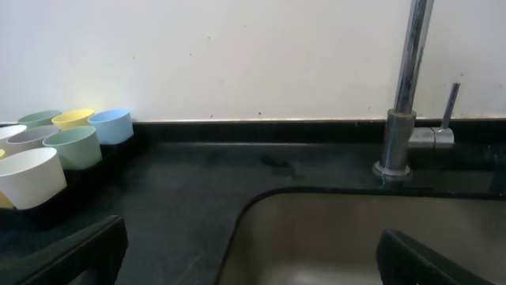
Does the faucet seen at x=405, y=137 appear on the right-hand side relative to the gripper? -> yep
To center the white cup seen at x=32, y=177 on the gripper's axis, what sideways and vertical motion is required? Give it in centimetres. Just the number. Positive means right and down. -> [-29, 12]
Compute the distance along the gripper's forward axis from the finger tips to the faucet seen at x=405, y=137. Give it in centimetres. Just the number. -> 26
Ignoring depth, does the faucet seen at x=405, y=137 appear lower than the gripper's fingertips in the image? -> nope
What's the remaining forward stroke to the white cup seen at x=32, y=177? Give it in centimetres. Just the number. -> 20
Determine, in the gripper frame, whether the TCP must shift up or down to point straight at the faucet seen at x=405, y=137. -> down
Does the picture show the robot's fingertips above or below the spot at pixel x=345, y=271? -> above
